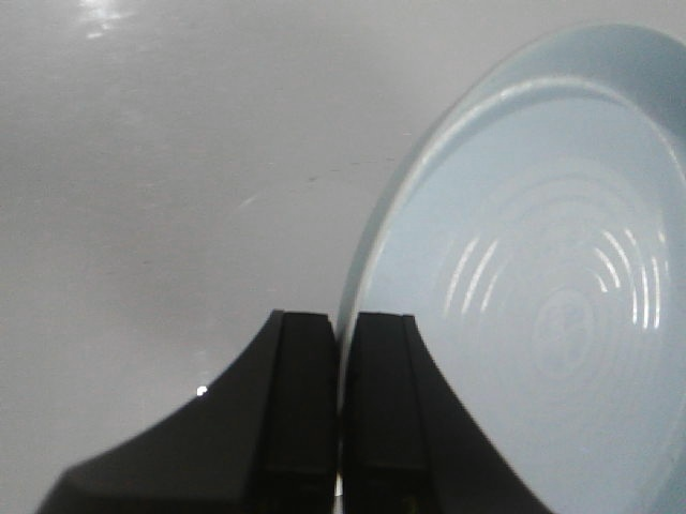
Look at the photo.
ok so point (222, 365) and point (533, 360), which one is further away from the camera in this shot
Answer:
Point (222, 365)
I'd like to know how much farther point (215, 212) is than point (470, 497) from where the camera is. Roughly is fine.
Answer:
Approx. 192 millimeters
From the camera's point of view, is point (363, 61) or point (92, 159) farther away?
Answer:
Point (363, 61)
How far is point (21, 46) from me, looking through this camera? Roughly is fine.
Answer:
Approx. 232 millimeters
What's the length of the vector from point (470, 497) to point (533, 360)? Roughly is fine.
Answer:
Approx. 108 millimeters
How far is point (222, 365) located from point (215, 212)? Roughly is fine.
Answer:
Approx. 75 millimeters
